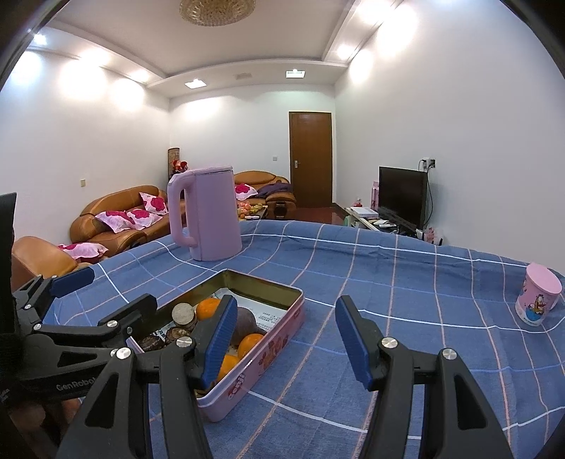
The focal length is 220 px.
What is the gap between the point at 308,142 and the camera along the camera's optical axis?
404.6cm

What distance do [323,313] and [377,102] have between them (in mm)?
2694

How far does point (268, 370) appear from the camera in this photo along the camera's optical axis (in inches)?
8.41

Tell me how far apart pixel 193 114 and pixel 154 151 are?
1.165m

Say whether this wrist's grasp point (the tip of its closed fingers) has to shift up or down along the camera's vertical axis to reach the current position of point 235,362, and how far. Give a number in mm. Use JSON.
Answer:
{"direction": "down", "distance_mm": 88}

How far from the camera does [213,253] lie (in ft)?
1.606

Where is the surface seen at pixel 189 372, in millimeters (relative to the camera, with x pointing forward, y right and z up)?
(61, -33, -45)

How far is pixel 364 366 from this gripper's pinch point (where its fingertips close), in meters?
0.069

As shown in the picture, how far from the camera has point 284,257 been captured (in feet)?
1.582

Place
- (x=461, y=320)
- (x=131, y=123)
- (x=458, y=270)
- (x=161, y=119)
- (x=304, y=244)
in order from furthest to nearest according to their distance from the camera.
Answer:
(x=161, y=119) > (x=131, y=123) > (x=304, y=244) > (x=458, y=270) > (x=461, y=320)

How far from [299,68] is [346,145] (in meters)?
1.671

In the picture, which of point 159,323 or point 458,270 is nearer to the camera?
point 159,323

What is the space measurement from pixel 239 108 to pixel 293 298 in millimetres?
4554

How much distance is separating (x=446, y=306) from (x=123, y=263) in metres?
0.669

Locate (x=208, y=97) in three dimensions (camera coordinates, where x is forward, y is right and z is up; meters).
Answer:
(3.618, -1.622, 3.069)

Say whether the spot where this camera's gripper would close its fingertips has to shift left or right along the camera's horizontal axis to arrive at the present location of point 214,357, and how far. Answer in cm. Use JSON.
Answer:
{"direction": "left", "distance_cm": 2.9}

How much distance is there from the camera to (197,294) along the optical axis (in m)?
0.307

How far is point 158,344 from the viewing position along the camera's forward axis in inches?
7.97

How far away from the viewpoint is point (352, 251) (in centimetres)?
44.0

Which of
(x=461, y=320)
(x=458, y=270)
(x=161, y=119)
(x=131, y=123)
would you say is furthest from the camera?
(x=161, y=119)

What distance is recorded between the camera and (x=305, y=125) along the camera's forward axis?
3.921 m

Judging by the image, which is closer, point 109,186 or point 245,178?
point 109,186

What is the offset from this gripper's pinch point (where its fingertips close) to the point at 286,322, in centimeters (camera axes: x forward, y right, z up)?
(11.3, 0.1, -5.6)

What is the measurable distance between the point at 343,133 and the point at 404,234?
2736mm

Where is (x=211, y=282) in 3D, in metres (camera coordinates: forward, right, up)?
(0.329, -0.117, -0.064)

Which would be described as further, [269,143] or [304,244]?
[269,143]

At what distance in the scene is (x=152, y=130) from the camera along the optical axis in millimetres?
3189
